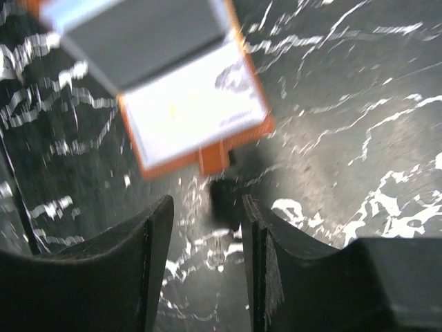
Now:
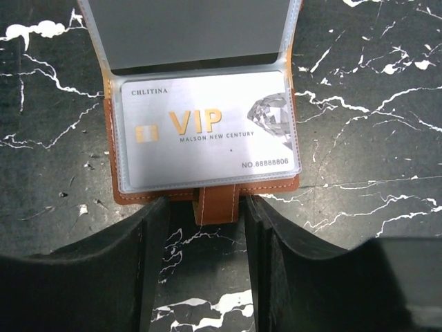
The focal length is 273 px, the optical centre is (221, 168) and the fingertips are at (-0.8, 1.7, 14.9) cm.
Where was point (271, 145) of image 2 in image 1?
[238, 100]
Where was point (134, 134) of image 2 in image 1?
[142, 126]
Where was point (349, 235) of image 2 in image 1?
[336, 151]
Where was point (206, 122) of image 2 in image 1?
[185, 101]
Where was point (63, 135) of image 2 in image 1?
[104, 136]
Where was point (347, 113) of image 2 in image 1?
[302, 49]
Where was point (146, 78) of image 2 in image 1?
[141, 84]
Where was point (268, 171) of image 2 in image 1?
[242, 122]
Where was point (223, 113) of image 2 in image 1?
[196, 92]
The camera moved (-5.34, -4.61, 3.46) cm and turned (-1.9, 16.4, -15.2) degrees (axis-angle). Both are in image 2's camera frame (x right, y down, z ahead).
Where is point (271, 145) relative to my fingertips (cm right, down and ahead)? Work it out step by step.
In image 1: (238, 100)
Lens distortion: small
With the camera's turn undone = (238, 100) rotated by (1.9, -16.4, 15.2) degrees = (179, 86)
Shift in x = 179 - 271 = -92 px
Pixels from centre = 179 - 221 = -42 px
Depth = (focal length * move right - pixels from centre * move ahead) / shift = (273 * (-5.34) - (-42) * 3.46) / (-92) = (-1457.82 - (-145.32)) / (-92) = -1312.5 / (-92) = 14.3 cm
Right of the camera = (x - centre x) * depth / focal length = (271 - 221) * 14.3 / 273 = 2.6 cm
Down from the camera = (y - centre y) * depth / focal length = (145 - 168) * 14.3 / 273 = -1.2 cm
Offset = (right, down, depth) - fingertips = (2.6, -1.2, 14.3) - (-0.8, 1.7, 14.9) = (3.4, -2.9, -0.6) cm
Between the fingers? no
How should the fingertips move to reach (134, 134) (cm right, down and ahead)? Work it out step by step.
In image 1: (142, 126)
Lens distortion: small
With the camera's turn undone = (142, 126) rotated by (1.9, -16.4, 15.2) degrees = (65, 77)
Shift in x = 65 - 134 = -69 px
Pixels from centre = 65 - 221 = -156 px
Depth = (focal length * move right - pixels from centre * move ahead) / shift = (273 * (-5.34) - (-156) * 3.46) / (-69) = (-1457.82 - (-539.76)) / (-69) = -918.06 / (-69) = 13.3 cm
Right of the camera = (x - centre x) * depth / focal length = (134 - 221) * 13.3 / 273 = -4.2 cm
Down from the camera = (y - centre y) * depth / focal length = (134 - 168) * 13.3 / 273 = -1.7 cm
Offset = (right, down, depth) - fingertips = (-4.2, -1.7, 13.3) - (-0.8, 1.7, 14.9) = (-3.4, -3.4, -1.6) cm
Between the fingers? no
